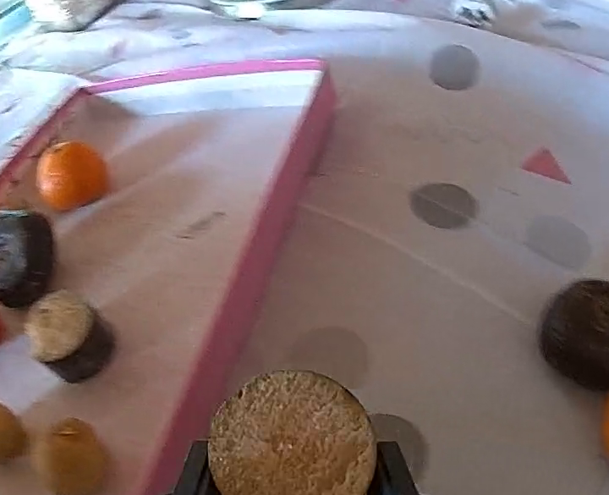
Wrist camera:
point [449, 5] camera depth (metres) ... 0.392
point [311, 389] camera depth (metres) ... 0.106
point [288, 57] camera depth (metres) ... 0.345
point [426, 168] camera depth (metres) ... 0.252
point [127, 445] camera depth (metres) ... 0.174
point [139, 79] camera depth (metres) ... 0.335
